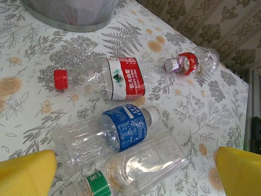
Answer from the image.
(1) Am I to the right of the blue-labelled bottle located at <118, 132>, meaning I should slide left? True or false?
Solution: true
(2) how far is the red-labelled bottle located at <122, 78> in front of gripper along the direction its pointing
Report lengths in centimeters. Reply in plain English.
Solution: The gripper's remaining advance to be level with the red-labelled bottle located at <122, 78> is 20.3 cm.
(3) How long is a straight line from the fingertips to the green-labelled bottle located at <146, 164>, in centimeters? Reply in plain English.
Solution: Straight-line range from the fingertips to the green-labelled bottle located at <146, 164>: 12.3 cm.
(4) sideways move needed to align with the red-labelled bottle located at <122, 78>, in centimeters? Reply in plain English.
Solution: The off-center distance of the red-labelled bottle located at <122, 78> from the gripper centerline is 1.9 cm to the left.
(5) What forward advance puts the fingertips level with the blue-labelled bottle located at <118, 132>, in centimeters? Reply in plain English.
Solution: The remaining forward travel before the fingers are even with the blue-labelled bottle located at <118, 132> is 9.8 cm.
